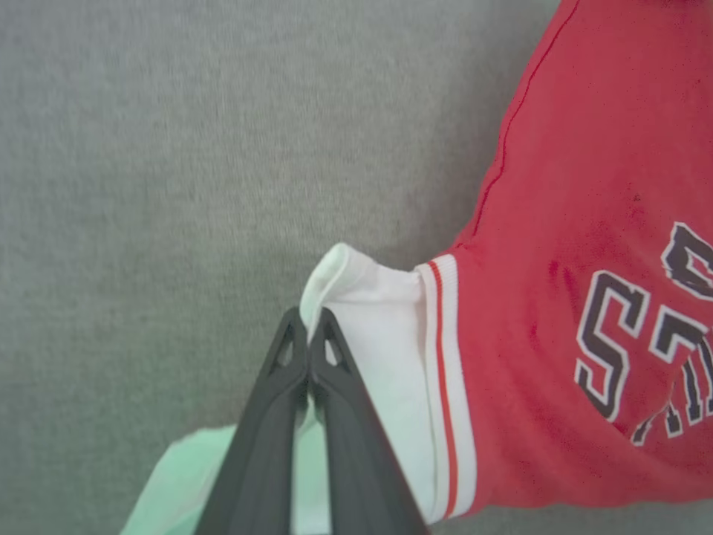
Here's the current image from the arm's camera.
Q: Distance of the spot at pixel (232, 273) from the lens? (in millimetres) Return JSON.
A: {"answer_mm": 144}
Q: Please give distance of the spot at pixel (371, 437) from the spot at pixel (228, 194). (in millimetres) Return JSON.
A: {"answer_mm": 123}
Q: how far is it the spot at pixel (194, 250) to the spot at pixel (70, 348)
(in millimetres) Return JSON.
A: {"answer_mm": 57}
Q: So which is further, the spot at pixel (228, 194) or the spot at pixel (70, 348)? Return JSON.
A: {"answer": "spot at pixel (228, 194)"}
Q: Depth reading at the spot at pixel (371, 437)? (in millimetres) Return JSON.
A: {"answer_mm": 63}
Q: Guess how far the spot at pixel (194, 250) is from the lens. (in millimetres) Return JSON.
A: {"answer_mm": 142}
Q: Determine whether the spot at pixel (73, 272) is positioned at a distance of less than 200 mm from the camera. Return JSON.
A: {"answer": true}
